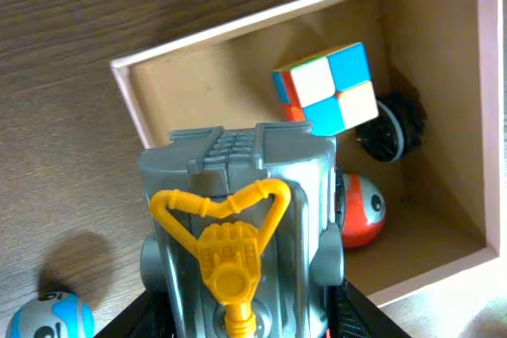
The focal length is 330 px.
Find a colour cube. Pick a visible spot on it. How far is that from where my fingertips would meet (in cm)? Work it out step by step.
Where the fingertips would meet: at (249, 297), depth ~ 9.5 cm
Colour cube: at (323, 83), depth ~ 20.8 cm
Forward = object depth - fingertip depth = 20.8 - 9.5 = 11.3 cm
Right of the fingertips ~ 4.6 cm
Down from the fingertips ~ -9.6 cm
Distance = sqrt(forward**2 + right**2 + down**2) = sqrt(11.3**2 + 4.6**2 + (-9.6)**2) = 15.5 cm
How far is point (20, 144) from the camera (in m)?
0.234
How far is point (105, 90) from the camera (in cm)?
23.4
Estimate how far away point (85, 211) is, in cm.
25.9
